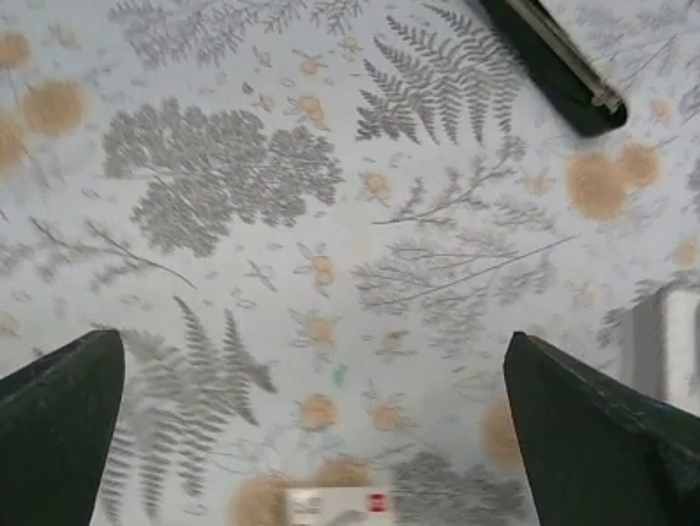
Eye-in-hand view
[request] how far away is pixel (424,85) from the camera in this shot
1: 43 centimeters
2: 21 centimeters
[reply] 1
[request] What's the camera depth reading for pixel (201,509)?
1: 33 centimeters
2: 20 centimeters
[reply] 1
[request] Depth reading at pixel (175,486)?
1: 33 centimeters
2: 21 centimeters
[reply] 1
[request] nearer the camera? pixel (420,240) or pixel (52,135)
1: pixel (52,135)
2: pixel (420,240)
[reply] 1
